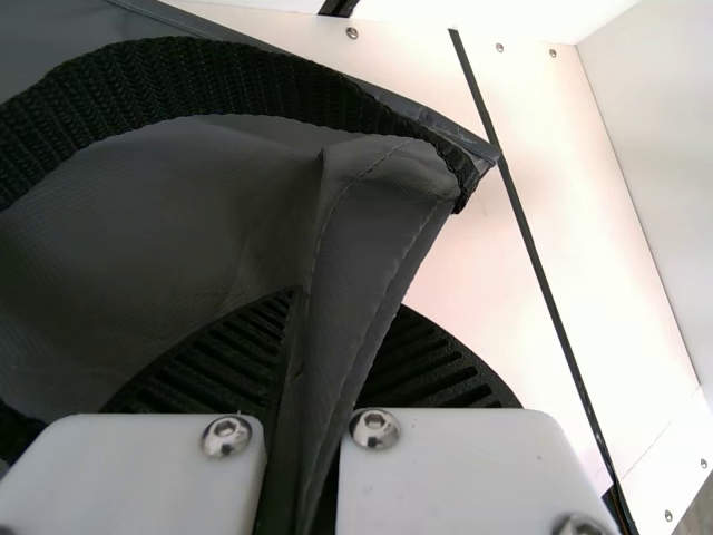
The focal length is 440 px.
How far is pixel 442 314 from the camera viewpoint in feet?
1.421

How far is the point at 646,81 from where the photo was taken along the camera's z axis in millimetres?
655

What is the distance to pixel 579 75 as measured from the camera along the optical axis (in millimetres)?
705

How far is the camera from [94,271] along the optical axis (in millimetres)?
248

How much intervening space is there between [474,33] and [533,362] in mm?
427

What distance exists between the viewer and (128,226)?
0.263 m

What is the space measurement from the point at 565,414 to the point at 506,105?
1.289ft

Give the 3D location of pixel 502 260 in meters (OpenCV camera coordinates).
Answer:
(0.169, 0.000, 0.500)

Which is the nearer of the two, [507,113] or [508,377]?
[508,377]

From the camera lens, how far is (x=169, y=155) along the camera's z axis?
11.12 inches

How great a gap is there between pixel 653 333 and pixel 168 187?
26.84 inches

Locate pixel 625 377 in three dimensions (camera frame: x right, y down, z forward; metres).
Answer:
(0.358, 0.155, 0.573)

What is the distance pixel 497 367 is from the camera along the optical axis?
17.97 inches

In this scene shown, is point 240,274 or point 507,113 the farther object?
point 507,113

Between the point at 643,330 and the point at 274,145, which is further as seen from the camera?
the point at 643,330

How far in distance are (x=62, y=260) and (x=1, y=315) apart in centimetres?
3.9

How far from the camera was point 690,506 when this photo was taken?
576 millimetres

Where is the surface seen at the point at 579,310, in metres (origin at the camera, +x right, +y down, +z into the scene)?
(0.287, 0.064, 0.555)

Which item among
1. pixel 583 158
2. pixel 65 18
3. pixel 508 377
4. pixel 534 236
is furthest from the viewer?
pixel 583 158

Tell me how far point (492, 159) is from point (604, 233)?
9.48 inches

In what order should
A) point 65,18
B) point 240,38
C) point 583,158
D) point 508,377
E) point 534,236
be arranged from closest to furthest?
point 65,18 → point 240,38 → point 508,377 → point 534,236 → point 583,158

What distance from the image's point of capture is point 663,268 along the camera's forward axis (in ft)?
2.239

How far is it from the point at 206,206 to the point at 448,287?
257mm
